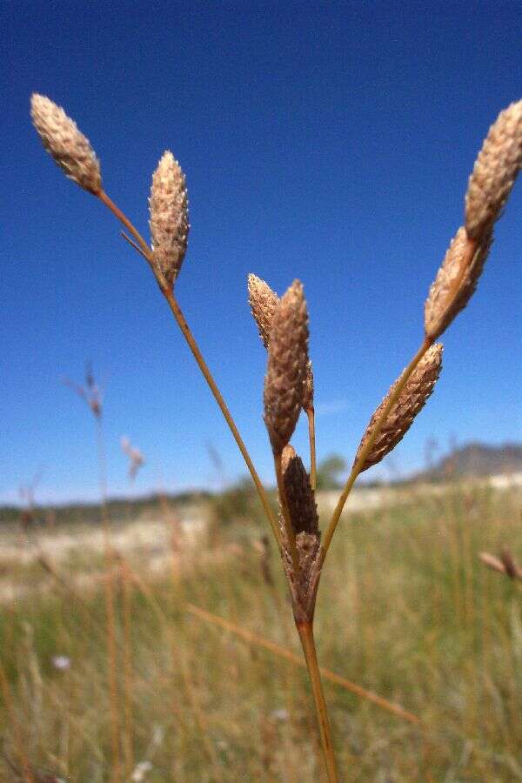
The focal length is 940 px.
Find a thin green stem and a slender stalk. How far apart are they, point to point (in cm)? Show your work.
Thin green stem: pixel (370, 445), depth: about 7.8 cm
Slender stalk: pixel (197, 358), depth: about 7.5 cm
Gap across the image: about 1.6 cm
Depth gap = 7.8 - 7.5 = 0.3 cm
Straight-line distance = sqrt(gap across the image^2 + depth gap^2) = sqrt(1.6^2 + 0.3^2) = 1.6 cm
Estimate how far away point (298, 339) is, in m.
0.073
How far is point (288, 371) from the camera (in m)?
0.073
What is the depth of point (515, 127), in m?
0.071
